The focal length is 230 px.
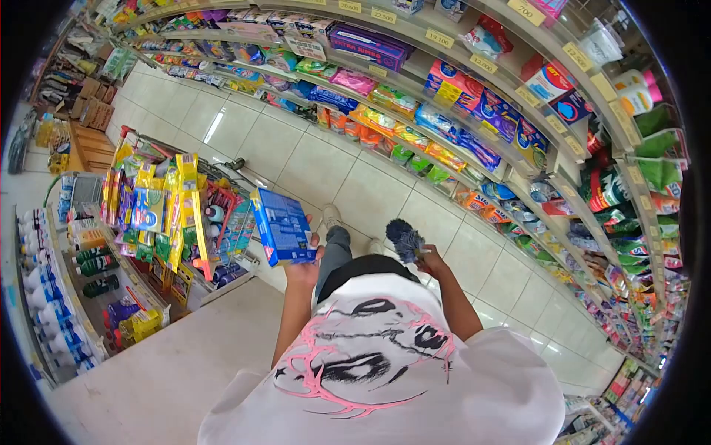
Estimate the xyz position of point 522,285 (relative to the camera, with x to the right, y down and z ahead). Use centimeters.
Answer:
(128.3, 46.4, 127.9)

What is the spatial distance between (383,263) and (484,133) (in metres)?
0.438

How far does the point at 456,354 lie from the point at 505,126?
21.63 inches

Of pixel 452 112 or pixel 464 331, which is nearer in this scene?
pixel 464 331

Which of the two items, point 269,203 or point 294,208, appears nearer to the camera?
point 269,203

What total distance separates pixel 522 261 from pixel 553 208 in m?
0.886

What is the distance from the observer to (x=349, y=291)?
460 mm

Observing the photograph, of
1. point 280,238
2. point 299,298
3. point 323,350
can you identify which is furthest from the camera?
point 299,298

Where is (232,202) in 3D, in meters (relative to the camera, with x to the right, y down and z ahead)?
(-0.393, -0.070, 0.710)

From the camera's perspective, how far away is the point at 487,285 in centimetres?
134.7

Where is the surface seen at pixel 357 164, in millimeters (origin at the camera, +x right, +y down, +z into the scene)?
(61, -359, 1384)

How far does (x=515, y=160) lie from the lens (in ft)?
1.694

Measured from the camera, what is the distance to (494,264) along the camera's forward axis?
4.420 feet

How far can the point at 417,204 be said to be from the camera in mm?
1343

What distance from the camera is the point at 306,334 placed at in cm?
33.1

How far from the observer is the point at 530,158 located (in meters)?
0.474

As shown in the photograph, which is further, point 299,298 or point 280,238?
point 299,298

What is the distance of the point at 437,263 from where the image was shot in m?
0.606

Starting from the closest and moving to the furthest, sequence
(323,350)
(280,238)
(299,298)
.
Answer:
1. (323,350)
2. (280,238)
3. (299,298)

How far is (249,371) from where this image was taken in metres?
0.308

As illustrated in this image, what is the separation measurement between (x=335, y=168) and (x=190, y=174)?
94.8 centimetres

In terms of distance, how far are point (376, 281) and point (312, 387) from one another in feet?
0.941

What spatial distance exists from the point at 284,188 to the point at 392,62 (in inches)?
43.64
